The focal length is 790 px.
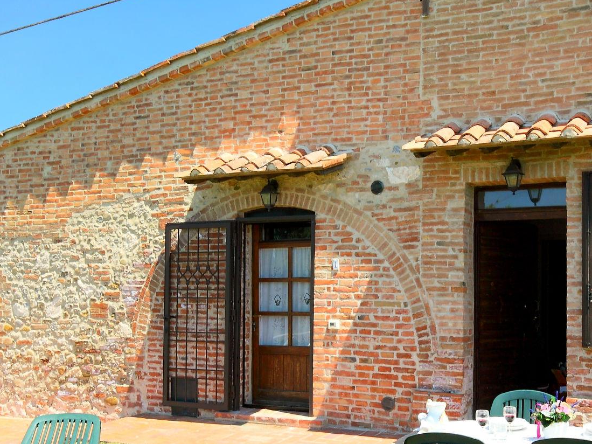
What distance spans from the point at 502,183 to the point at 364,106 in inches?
71.9

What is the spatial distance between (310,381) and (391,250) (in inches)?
76.3

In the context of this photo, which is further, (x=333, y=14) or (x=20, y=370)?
(x=20, y=370)

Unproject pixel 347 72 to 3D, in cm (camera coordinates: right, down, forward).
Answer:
(59, -170, 918)

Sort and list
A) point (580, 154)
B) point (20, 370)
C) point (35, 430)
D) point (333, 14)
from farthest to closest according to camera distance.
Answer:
point (20, 370) > point (333, 14) > point (580, 154) > point (35, 430)

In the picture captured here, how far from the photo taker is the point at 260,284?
988cm

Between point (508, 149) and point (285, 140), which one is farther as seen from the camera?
point (285, 140)

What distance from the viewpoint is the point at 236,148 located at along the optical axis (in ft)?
32.4

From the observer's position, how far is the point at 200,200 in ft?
32.8

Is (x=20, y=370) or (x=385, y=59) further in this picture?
(x=20, y=370)

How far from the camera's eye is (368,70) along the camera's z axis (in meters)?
9.05

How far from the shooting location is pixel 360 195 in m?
8.95

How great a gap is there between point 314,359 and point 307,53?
11.8 feet

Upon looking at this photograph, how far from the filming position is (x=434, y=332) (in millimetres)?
8368

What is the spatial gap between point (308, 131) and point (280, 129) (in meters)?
0.39

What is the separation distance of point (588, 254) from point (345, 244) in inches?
104

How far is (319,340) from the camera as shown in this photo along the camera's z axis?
9.02m

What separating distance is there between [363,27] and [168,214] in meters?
3.37

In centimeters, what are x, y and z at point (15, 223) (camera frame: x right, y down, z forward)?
(-401, 2, 1127)

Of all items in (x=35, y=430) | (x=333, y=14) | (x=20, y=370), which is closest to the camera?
(x=35, y=430)

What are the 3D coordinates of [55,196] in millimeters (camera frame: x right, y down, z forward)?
(-3341, -350, 10992)

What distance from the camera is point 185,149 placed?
10187mm

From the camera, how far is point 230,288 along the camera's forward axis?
954 centimetres
